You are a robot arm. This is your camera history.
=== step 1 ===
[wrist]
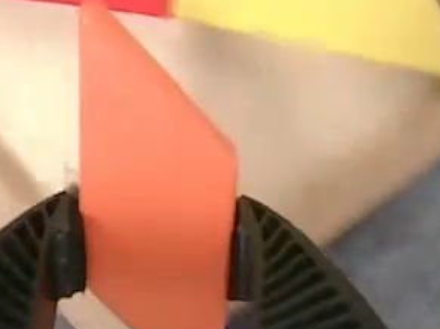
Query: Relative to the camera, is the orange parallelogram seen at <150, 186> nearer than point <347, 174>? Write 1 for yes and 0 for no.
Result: 1
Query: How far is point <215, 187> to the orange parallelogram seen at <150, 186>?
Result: 1.1 centimetres
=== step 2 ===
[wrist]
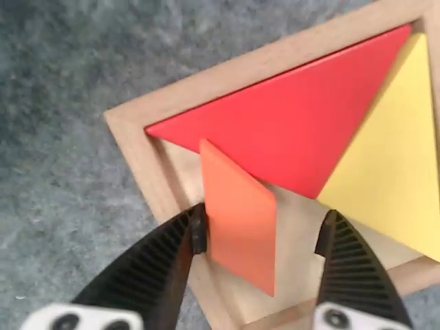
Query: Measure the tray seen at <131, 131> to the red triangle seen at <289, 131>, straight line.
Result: 5.7 centimetres
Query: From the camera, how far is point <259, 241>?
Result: 11.8 centimetres
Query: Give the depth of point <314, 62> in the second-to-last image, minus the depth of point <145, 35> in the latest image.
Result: 4.9 centimetres
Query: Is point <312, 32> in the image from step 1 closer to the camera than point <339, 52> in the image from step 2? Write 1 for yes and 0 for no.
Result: 0
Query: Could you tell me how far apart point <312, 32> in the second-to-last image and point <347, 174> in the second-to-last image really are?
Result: 3.5 centimetres
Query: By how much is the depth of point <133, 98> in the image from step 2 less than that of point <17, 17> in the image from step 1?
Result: 2.8 centimetres
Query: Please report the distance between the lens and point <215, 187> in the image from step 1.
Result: 11.4 centimetres
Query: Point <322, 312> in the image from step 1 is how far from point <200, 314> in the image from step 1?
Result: 2.9 centimetres
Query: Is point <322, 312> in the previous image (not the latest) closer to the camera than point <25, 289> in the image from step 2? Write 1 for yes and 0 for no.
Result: 1
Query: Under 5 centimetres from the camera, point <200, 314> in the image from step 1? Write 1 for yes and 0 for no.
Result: 0
